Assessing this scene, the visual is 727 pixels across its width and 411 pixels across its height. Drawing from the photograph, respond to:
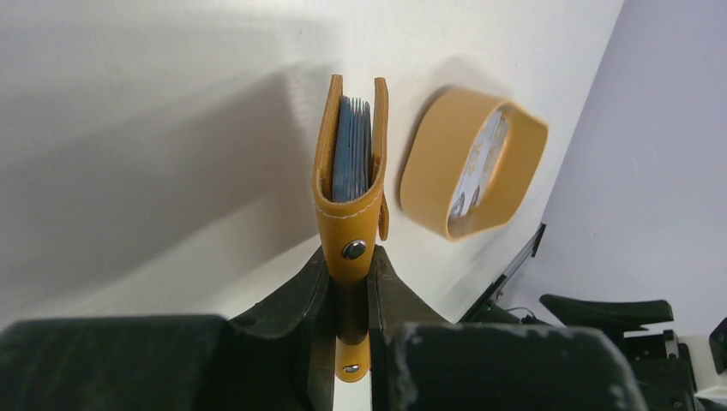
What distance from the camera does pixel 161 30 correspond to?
11.1cm

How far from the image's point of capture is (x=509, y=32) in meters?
0.299

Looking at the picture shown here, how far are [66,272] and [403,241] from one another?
224 mm

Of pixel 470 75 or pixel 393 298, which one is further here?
pixel 470 75

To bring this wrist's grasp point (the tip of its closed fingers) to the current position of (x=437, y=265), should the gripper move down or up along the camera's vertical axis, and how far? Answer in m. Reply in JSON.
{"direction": "down", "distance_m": 0.043}

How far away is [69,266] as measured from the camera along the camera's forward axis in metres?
0.118

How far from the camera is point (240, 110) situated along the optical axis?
0.143m

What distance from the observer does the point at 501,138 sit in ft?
1.165

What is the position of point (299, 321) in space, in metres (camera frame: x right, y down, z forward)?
(-0.013, 0.022, 0.073)

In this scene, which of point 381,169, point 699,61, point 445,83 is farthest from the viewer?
point 699,61

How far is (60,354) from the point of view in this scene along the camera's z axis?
0.104 feet

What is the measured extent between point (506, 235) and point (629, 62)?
36.9 cm

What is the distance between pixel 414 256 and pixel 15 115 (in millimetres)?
282

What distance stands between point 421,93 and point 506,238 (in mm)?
425

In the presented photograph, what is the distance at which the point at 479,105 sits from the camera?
224 mm

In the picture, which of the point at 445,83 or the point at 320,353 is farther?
the point at 445,83

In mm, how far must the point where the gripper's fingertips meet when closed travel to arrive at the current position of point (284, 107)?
68

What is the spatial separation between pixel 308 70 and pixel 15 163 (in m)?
0.104

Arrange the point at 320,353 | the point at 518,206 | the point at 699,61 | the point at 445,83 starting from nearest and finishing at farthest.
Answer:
1. the point at 320,353
2. the point at 445,83
3. the point at 518,206
4. the point at 699,61

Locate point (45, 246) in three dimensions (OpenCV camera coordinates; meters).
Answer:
(-0.097, 0.011, 0.111)

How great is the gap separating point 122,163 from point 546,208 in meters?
0.847

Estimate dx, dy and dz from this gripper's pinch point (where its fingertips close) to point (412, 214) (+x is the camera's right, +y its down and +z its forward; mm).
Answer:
(35, -13, 108)

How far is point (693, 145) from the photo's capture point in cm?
61.4

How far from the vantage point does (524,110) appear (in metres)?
0.265

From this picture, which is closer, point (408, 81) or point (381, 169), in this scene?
point (381, 169)

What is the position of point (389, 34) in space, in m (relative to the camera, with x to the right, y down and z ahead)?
(0.011, -0.090, 0.189)

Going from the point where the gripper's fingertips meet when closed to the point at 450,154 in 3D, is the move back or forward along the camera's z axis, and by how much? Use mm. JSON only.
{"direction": "forward", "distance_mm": 73}
